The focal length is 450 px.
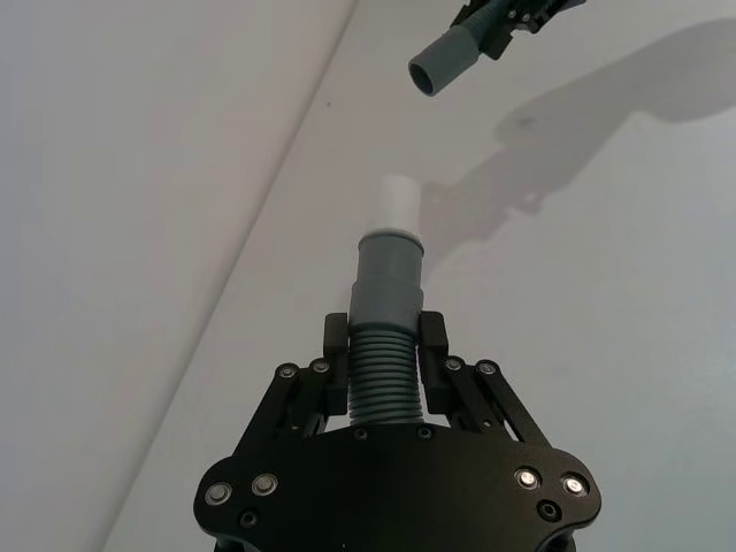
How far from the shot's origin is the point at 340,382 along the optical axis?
0.142 meters

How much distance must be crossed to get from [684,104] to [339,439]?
0.395 meters

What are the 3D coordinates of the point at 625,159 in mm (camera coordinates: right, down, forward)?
(194, -89, 338)

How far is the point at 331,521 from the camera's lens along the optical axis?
0.294 ft

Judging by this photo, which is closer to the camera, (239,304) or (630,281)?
(630,281)

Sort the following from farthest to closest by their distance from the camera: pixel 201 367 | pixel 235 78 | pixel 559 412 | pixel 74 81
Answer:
pixel 235 78 > pixel 201 367 > pixel 74 81 > pixel 559 412

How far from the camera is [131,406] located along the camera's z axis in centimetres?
32.5

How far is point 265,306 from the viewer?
38.2 cm

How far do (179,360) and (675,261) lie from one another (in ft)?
1.189

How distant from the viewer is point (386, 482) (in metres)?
0.098

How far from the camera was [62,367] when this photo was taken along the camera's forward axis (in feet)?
0.924

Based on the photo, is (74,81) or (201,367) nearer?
(74,81)

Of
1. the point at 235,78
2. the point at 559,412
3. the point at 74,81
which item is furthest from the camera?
the point at 235,78

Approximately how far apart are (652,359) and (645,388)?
1.8 cm

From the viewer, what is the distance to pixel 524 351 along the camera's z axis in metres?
0.271

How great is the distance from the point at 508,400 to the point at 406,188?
9.1 cm

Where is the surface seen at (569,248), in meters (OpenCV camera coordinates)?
(0.138, -0.020, 0.306)

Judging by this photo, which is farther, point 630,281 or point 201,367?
point 201,367

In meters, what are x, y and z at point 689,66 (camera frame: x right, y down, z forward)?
(0.270, -0.178, 0.376)

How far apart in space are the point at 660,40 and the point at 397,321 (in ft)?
1.401

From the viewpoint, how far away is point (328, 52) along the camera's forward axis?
0.619 m

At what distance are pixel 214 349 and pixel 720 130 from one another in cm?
41.8

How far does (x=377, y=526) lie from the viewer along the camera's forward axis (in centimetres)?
8.9
